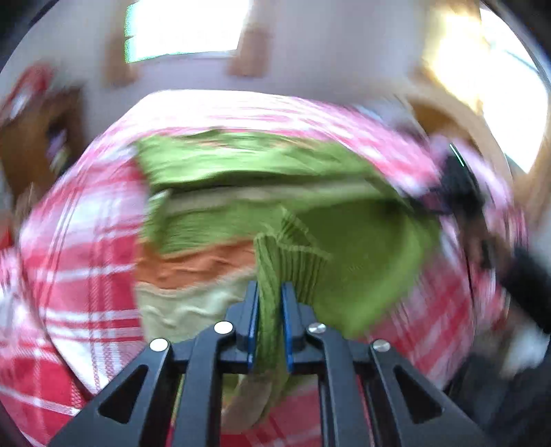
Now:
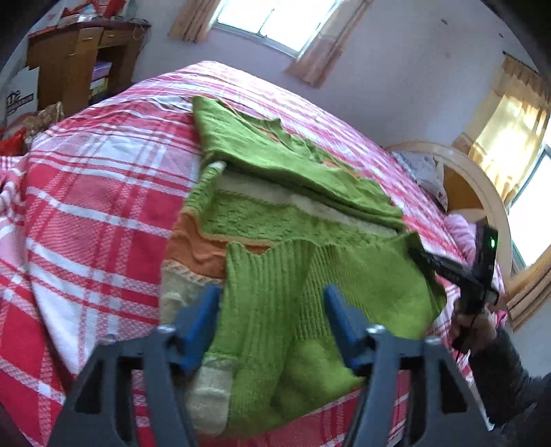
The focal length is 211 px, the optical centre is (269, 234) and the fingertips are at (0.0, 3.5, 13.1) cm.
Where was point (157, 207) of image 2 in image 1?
[124, 248]
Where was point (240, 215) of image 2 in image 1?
[192, 228]
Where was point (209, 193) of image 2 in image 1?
[159, 220]
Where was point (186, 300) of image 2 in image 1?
[161, 311]
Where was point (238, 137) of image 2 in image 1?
[177, 161]
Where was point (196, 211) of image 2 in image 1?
[149, 239]
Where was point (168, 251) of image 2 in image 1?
[135, 277]
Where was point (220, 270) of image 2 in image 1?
[183, 280]
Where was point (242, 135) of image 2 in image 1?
[182, 157]
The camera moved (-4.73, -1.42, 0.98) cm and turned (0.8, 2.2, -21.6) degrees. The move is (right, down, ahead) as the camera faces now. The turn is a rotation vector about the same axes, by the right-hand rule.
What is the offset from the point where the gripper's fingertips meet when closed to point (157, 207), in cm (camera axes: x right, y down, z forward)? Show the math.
Same point in image 1: (124, 248)
Lens distortion: too large to triangulate
Depth by eye ≈ 14.1 cm
Right of the camera ≈ -8.3 cm
Down from the camera ≈ -2.0 cm
From the fingertips = (right, down, depth) − fingertips = (-8.3, -2.0, 14.1) − (0.0, 3.5, 13.1) = (-8.3, -5.5, 1.0) cm
Would the fingertips close on that exact spot? no
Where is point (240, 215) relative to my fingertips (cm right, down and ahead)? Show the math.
Same point in image 1: (192, 228)
Lens distortion: too large to triangulate
Depth by eye ≈ 17.3 cm
Right of the camera = (x − centre x) × depth / focal length = (240 − 269) × 17.3 / 211 = -2.4 cm
Down from the camera = (y − centre y) × depth / focal length = (215 − 234) × 17.3 / 211 = -1.6 cm
From the fingertips = (right, down, depth) − fingertips = (-2.4, -1.6, 17.3) − (0.0, 3.5, 13.1) = (-2.4, -5.1, 4.2) cm
Would the fingertips close on that exact spot? no
